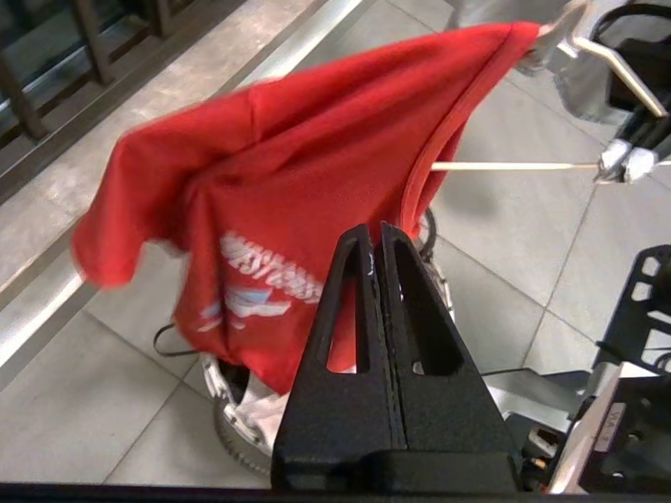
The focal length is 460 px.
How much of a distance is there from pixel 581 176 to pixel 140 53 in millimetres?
1320

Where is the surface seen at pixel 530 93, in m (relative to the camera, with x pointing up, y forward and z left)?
(0.563, 1.609, -0.691)

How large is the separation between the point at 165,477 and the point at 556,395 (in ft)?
2.380

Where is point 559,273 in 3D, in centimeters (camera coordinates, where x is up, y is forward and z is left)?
(-6.1, 126.2, -62.3)

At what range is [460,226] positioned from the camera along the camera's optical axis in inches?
50.01

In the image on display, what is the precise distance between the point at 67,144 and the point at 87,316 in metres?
0.389

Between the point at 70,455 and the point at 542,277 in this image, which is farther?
the point at 542,277

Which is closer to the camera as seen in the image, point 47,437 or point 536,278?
point 47,437

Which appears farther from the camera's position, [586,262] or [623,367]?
[586,262]

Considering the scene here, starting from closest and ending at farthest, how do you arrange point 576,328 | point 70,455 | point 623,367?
point 623,367
point 70,455
point 576,328

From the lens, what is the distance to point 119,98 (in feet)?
2.728

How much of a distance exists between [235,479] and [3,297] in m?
0.529

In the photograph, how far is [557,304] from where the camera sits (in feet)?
3.969

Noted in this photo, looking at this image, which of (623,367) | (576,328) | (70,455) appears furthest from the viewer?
(576,328)

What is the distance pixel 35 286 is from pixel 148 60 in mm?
474

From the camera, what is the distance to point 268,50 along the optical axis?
104.8 centimetres

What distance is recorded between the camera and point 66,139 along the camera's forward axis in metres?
0.756

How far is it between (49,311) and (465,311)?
0.934m

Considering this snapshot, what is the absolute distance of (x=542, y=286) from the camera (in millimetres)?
1230

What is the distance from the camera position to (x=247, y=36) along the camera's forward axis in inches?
40.43

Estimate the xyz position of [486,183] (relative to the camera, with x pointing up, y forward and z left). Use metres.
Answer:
(0.206, 1.366, -0.451)

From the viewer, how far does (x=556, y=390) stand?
0.738 meters

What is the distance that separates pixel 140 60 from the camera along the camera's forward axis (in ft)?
2.769
